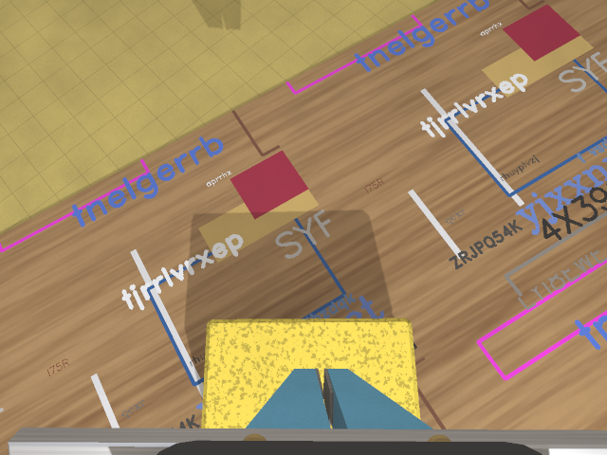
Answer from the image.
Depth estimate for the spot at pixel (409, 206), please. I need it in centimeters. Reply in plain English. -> The picture puts the spot at pixel (409, 206) at a depth of 27.2 cm.
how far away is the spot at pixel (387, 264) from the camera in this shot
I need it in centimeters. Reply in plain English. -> In camera coordinates, the spot at pixel (387, 264) has a depth of 26.1 cm.
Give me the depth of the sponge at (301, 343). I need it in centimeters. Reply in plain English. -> The camera sees the sponge at (301, 343) at a depth of 21.2 cm.
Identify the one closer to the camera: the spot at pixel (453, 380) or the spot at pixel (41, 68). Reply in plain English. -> Out of the spot at pixel (453, 380) and the spot at pixel (41, 68), closest to the camera is the spot at pixel (453, 380).
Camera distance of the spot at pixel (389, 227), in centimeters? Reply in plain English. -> From the lens, the spot at pixel (389, 227) is about 26.8 cm away.
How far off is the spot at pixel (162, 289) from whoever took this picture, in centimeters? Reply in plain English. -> The spot at pixel (162, 289) sits 25.7 cm from the camera.
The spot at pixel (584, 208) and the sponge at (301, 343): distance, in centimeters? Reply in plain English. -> A string stretched from the spot at pixel (584, 208) to the sponge at (301, 343) would measure 17.0 cm.
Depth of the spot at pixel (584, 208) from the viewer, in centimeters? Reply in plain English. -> From where the picture was taken, the spot at pixel (584, 208) is about 27.0 cm away.
